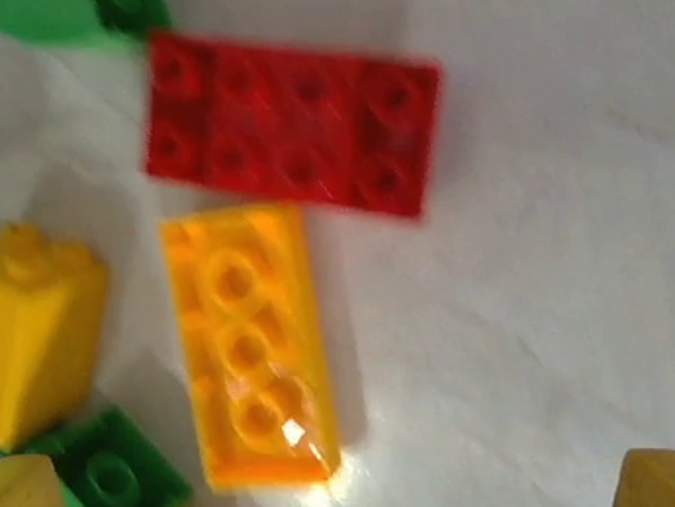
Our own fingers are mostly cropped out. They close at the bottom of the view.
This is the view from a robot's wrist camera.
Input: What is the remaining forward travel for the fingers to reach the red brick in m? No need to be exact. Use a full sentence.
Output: The along-axis distance from the fingertips to the red brick works out to 0.08 m.
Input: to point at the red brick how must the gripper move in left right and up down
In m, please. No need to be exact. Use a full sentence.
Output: The horizontal and vertical correction to target the red brick is 0.01 m to the left and 0.02 m up.
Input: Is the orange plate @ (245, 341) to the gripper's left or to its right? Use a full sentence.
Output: The side of the gripper that the orange plate is on is the left.
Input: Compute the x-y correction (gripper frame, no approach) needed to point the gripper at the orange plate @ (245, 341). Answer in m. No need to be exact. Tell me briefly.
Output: It's 0.02 m to the left and 0.03 m down.
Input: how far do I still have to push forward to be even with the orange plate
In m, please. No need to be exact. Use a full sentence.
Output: For the fingertips to be even with the orange plate, the arm must advance 0.08 m.
